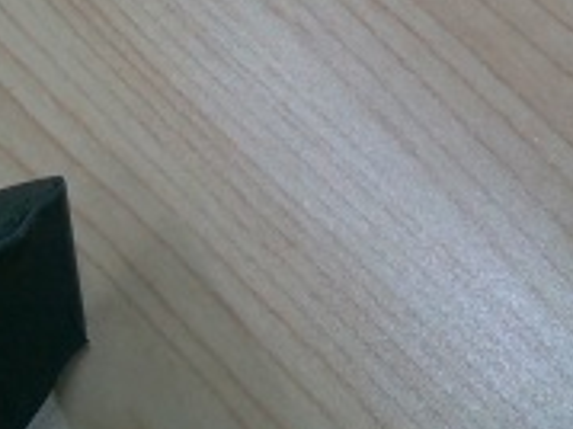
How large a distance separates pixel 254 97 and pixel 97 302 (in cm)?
3.9

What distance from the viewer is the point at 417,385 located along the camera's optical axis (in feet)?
0.307

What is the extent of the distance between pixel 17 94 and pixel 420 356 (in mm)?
77

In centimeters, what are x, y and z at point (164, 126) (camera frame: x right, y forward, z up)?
(-1.9, 11.2, 1.4)

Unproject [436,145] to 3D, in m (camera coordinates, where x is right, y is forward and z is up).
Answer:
(0.024, 0.107, 0.011)

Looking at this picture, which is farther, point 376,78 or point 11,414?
point 376,78

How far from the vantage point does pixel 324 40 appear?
116 mm

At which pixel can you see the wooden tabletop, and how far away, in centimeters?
(398,100), 11.0 centimeters

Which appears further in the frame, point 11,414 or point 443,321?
point 443,321

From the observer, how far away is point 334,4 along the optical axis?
11.8 cm

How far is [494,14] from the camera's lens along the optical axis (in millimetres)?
115

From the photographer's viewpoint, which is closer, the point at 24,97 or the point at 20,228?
the point at 20,228

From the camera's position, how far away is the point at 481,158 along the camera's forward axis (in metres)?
0.105

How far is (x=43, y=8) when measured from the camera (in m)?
0.123

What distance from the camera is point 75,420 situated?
0.316 ft

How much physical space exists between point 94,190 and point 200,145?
17 millimetres

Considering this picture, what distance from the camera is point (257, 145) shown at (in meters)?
0.109
